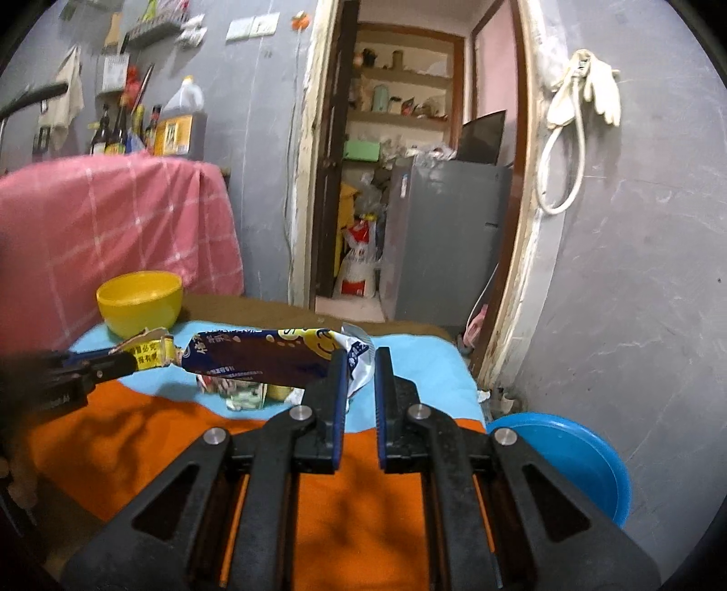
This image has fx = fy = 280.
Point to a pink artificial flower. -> no pink artificial flower visible
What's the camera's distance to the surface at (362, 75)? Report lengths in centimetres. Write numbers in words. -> one hundred fifty-eight centimetres
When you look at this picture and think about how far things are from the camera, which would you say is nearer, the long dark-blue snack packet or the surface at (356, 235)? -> the long dark-blue snack packet
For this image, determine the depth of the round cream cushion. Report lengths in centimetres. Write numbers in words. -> no round cream cushion in view
